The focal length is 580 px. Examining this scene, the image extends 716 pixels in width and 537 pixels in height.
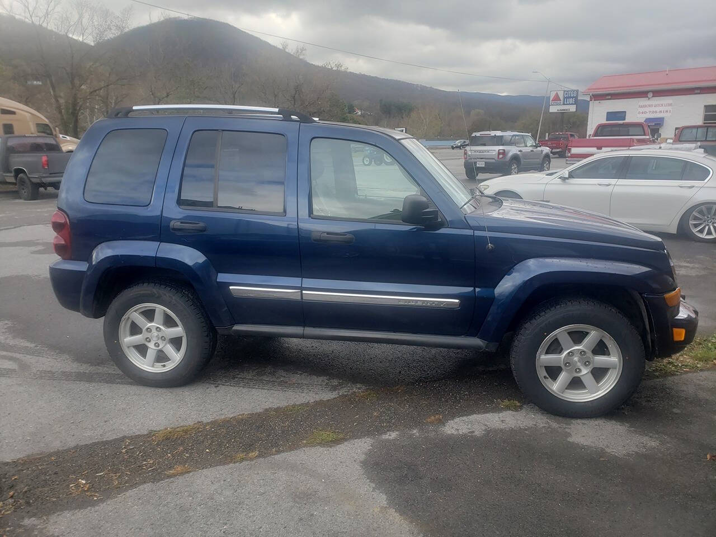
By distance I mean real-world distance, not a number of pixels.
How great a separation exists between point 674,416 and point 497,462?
1491mm

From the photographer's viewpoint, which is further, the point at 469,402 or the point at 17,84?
the point at 17,84

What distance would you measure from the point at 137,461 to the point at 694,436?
11.5 feet

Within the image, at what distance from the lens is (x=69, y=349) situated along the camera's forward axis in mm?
5344

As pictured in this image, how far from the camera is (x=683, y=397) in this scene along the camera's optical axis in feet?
14.1

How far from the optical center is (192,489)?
318 centimetres

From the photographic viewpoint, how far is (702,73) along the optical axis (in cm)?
3672

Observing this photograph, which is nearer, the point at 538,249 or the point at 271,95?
the point at 538,249

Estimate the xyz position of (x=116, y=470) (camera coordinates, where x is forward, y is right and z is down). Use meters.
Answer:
(3.37, -1.40, 1.17)

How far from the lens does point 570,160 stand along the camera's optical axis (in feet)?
74.4

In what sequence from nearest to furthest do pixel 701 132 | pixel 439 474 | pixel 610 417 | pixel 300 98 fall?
pixel 439 474, pixel 610 417, pixel 701 132, pixel 300 98

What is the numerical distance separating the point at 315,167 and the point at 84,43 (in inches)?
1413

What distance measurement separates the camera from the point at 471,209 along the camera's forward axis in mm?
4258

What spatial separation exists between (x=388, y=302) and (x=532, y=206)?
1602 millimetres

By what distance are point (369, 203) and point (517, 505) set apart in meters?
2.15

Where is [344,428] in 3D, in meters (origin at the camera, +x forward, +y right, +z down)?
(3.84, -0.09, 1.06)

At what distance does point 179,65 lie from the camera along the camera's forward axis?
41.4 m

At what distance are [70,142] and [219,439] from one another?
28.5 m

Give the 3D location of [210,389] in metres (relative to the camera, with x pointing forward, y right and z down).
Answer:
(4.50, -1.14, 0.93)

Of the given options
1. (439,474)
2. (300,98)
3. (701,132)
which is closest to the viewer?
(439,474)

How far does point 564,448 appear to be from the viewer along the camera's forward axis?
361 centimetres

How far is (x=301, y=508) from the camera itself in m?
3.02

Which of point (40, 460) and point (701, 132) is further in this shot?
point (701, 132)
